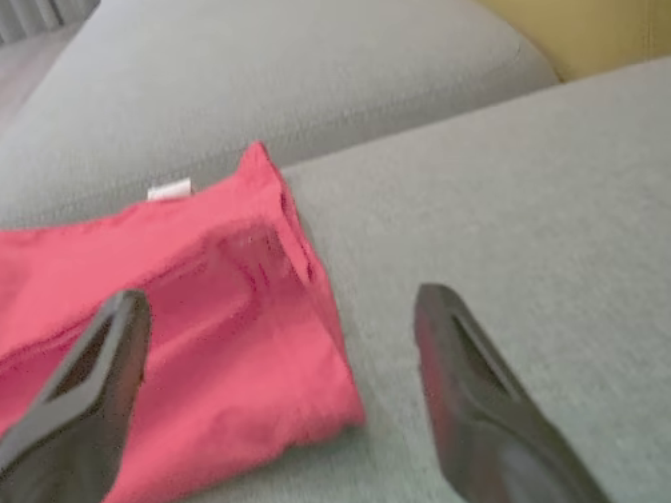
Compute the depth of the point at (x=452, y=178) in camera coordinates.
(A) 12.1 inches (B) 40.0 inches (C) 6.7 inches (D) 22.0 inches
A

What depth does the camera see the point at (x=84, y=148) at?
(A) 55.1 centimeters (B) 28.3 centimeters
A

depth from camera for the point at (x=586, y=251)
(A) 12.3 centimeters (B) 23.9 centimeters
B

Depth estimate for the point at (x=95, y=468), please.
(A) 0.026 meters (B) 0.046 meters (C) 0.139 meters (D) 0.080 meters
D

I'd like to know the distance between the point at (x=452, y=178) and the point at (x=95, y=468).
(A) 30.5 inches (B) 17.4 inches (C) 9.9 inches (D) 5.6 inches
C

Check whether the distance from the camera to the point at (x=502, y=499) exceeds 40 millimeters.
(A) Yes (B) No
A

